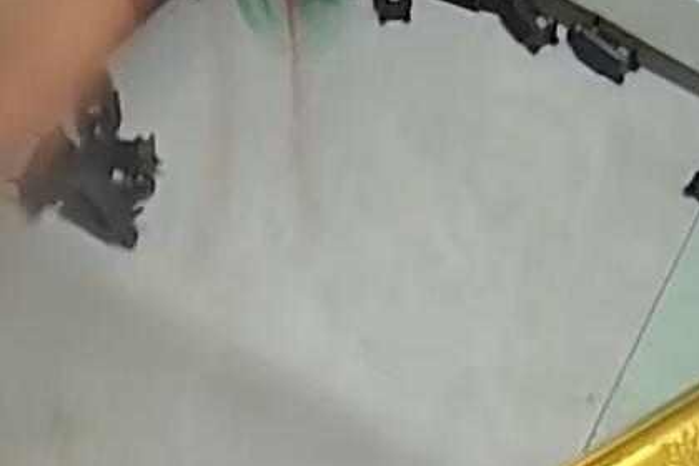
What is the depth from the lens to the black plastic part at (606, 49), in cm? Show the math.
Opposite edges: (570, 26), (634, 72)
Real span across the view ~ 3.6 cm
Apparent span = sqrt((634 - 570)**2 + (72 - 26)**2) = 79 px
Focal length ~ 980 px
Distance = focal length * real span / apparent span = 980 * 3.6 / 79 = 44.7 cm
